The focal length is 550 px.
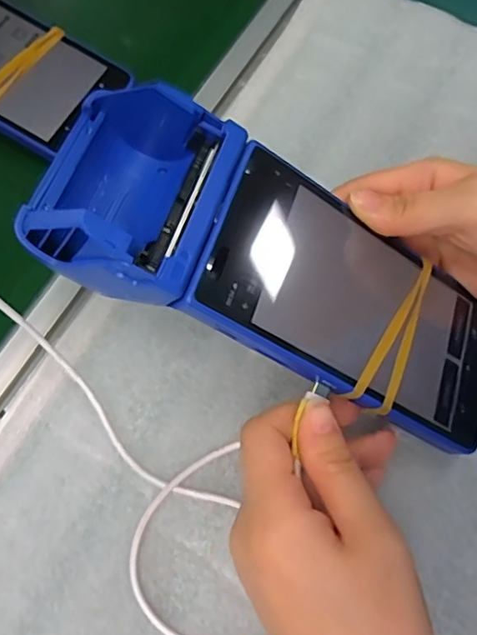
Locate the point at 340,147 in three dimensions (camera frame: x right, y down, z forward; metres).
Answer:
(0.065, -0.109, 0.345)

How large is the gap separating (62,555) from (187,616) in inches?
2.59

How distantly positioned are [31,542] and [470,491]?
0.713 feet

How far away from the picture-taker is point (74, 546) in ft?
0.881

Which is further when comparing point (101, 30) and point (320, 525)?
point (101, 30)

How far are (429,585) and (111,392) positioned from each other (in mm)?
180

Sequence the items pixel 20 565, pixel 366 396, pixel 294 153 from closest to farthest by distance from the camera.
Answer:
pixel 366 396
pixel 20 565
pixel 294 153

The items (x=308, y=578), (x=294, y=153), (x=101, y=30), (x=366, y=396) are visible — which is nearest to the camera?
(x=308, y=578)

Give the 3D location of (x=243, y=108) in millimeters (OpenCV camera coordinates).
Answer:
(3, -139, 357)

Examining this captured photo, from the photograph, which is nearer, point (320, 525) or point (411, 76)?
point (320, 525)

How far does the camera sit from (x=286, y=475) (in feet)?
0.682

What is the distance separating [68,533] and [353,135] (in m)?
0.283

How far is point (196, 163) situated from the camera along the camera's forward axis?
0.752 feet

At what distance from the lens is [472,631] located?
0.258 m

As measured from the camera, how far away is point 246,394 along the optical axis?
0.968 ft

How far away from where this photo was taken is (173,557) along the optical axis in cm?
27.0

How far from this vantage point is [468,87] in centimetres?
36.0

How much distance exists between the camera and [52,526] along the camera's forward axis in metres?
0.271

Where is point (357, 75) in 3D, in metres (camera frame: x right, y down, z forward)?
(0.080, -0.163, 0.361)

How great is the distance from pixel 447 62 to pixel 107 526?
13.96 inches

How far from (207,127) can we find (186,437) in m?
0.155

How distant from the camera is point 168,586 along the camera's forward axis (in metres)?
0.267

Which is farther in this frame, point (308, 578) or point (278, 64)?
point (278, 64)
